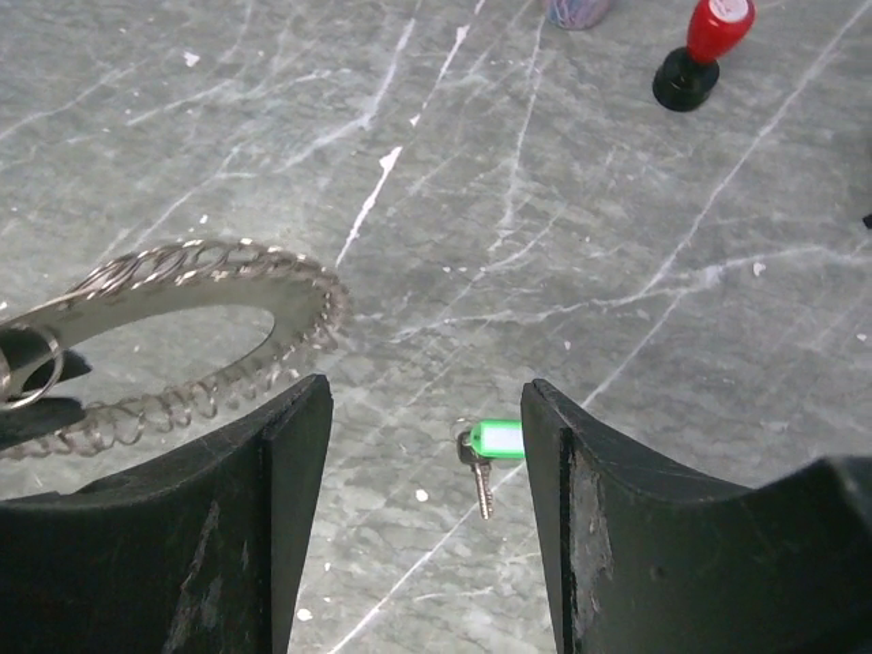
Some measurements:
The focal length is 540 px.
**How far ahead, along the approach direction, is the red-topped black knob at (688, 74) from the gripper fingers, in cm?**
Roughly 28.3 cm ahead of the tips.

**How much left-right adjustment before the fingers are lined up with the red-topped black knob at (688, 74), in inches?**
Roughly 6.6 in right.

